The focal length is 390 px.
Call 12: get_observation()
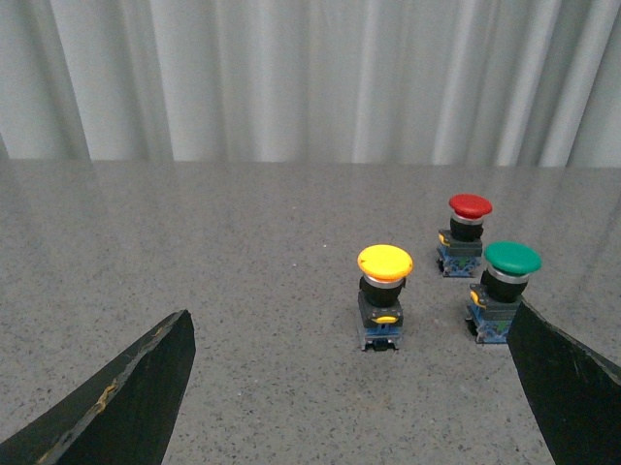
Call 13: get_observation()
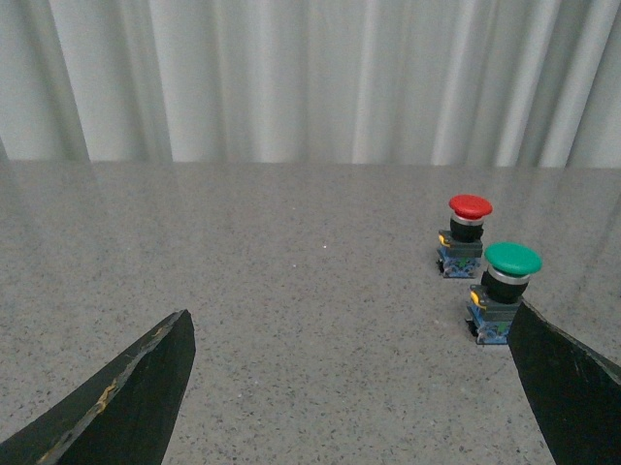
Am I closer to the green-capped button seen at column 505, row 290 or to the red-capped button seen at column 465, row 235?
The green-capped button
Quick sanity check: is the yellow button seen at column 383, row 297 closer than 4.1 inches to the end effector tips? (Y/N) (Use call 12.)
N
